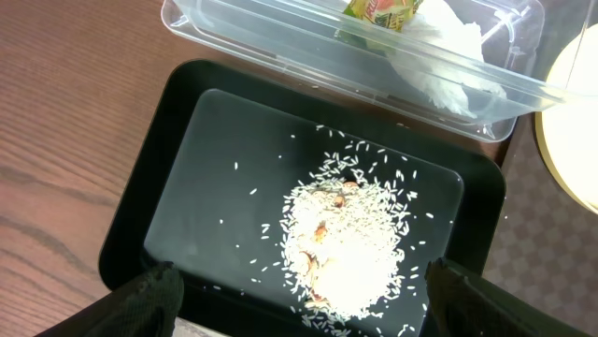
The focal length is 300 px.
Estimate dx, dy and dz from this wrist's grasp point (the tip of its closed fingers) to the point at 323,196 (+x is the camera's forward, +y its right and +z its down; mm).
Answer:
(165, 20, -11)

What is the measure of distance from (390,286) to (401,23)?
0.682ft

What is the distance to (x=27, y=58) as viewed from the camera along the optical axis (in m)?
0.275

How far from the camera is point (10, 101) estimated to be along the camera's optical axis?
27.2 cm

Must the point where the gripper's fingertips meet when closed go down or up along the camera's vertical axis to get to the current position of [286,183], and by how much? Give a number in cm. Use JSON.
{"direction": "up", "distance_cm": 2.2}

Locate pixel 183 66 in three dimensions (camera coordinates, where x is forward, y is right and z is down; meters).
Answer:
(0.233, -0.091, -0.079)

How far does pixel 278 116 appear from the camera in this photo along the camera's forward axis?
26.8 cm

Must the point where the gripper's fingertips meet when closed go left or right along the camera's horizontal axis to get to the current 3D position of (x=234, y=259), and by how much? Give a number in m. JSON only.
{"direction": "left", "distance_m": 0.056}

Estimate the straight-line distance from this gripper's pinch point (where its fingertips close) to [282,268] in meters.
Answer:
0.170

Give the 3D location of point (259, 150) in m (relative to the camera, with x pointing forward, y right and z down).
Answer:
(0.265, -0.037, -0.016)

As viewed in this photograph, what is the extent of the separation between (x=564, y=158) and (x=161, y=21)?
38.2 cm

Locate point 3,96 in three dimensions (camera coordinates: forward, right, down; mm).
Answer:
(272, -270, -65)

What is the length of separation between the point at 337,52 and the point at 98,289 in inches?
10.96

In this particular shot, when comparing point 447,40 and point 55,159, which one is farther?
point 55,159

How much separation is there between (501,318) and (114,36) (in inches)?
13.40

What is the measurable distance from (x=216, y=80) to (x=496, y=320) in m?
0.249

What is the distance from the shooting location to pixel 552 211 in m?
0.262

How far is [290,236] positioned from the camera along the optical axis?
25.8 centimetres

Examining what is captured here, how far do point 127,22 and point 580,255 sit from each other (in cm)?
45.4

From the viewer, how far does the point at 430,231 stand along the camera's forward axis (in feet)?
0.856

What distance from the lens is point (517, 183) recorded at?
0.264 meters

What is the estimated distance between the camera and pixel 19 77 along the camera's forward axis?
10.78 inches

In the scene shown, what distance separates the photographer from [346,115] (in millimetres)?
251
